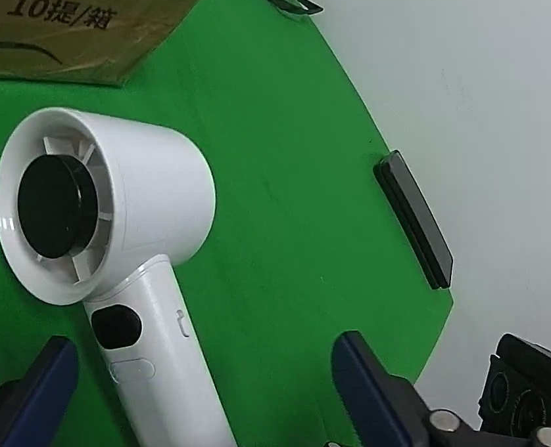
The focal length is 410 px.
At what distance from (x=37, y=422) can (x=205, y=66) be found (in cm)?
25.7

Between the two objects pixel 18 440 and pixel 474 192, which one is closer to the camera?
pixel 18 440

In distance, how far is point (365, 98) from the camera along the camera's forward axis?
554 mm

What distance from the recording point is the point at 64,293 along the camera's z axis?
0.11 m

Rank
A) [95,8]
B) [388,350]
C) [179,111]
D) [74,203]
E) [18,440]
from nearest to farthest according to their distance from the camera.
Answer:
[18,440]
[74,203]
[95,8]
[179,111]
[388,350]

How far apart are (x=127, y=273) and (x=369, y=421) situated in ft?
0.25

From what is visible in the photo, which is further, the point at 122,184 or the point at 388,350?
the point at 388,350

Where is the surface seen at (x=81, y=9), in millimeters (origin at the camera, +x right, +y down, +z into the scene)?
(-72, -86, 130)

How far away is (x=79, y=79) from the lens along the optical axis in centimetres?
17.0

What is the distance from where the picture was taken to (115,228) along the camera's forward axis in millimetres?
101

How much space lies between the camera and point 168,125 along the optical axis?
0.709 feet

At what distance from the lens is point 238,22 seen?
0.35 metres

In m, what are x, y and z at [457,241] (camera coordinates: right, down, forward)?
(0.250, 0.024, 0.512)

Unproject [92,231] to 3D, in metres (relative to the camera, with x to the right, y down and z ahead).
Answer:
(-0.051, 0.002, 0.105)

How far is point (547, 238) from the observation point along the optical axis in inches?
17.53

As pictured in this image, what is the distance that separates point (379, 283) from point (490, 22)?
384 millimetres

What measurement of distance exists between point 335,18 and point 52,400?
0.61 meters

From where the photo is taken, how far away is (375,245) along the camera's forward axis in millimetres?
364

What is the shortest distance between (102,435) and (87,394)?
1.7cm

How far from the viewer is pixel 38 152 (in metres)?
0.12

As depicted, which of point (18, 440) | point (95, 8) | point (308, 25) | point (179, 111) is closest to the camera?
point (18, 440)

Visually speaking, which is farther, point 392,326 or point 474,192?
point 474,192

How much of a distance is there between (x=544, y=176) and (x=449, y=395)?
13.24 inches
